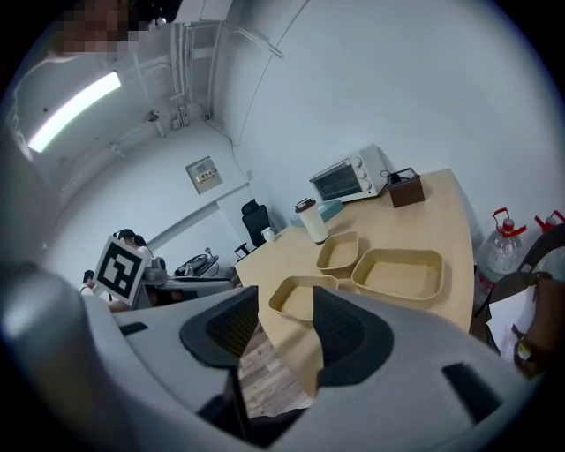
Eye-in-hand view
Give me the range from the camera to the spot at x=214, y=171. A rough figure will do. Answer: 218 cm from the camera.
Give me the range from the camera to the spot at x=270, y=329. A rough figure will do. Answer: 27 cm from the camera.
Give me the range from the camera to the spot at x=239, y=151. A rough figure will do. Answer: 218 cm from the camera.
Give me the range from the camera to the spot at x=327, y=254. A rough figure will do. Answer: 42 cm from the camera.
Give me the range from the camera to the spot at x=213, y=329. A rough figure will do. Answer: 6 cm from the camera.
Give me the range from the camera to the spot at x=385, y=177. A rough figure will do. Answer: 66 cm from the camera.
